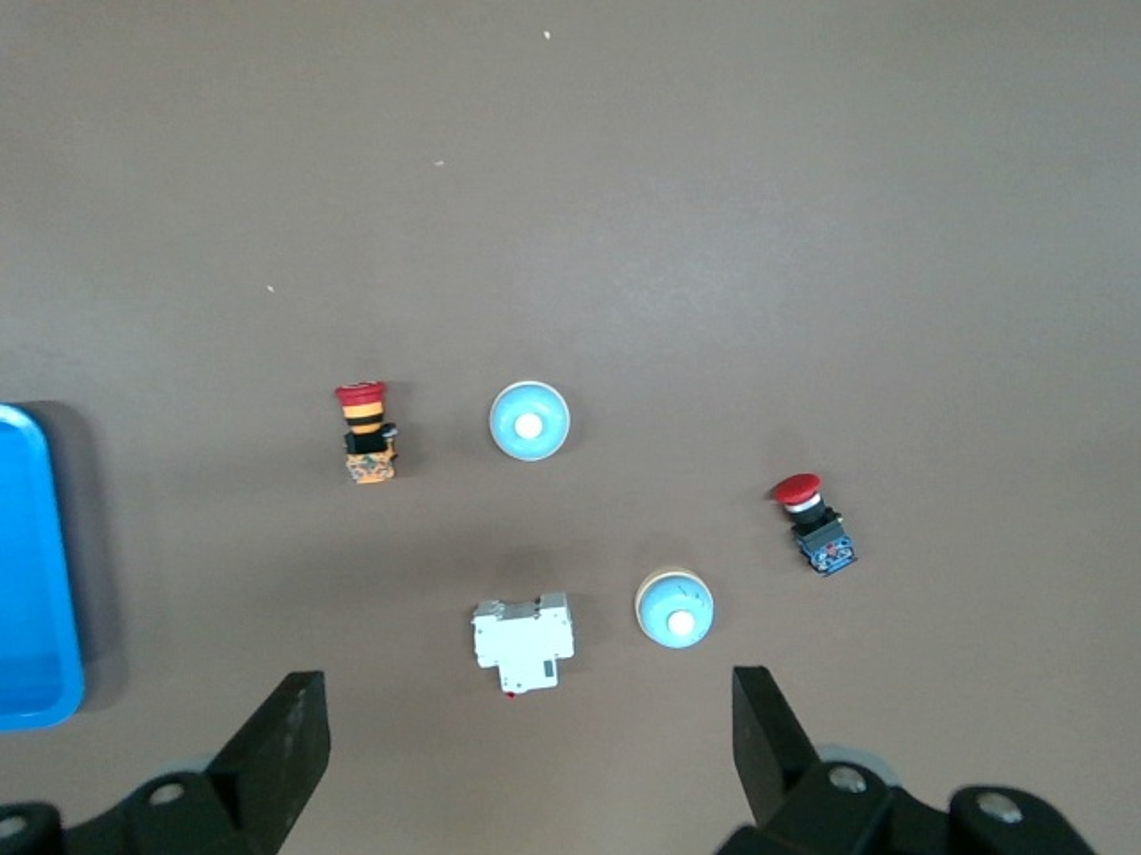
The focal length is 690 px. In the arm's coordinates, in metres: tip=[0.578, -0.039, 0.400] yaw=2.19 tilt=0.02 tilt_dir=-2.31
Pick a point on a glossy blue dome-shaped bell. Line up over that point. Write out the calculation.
Glossy blue dome-shaped bell: at (528, 410)
Where the gripper would land: (558, 454)
Error right in the picture ≈ -0.022 m
Error up in the picture ≈ 0.039 m
Picture right, in the arm's axes = (cos(yaw), sin(yaw)) = (cos(2.19), sin(2.19)) = (-0.580, 0.814)
Picture up, in the arm's axes = (-sin(yaw), cos(yaw)) = (-0.814, -0.580)
Move = error right × picture right + error up × picture up = -0.022 × (-0.580, 0.814) + 0.039 × (-0.814, -0.580) = (-0.019, -0.041) m
Target = tip + move = (0.578, -0.039) + (-0.019, -0.041) = (0.559, -0.080) m
Distance to move = √((-0.019)² + (-0.041)²) = 0.045 m
Lined up before moving (within 0.02 m)? 0.045 ≥ 0.02, so no
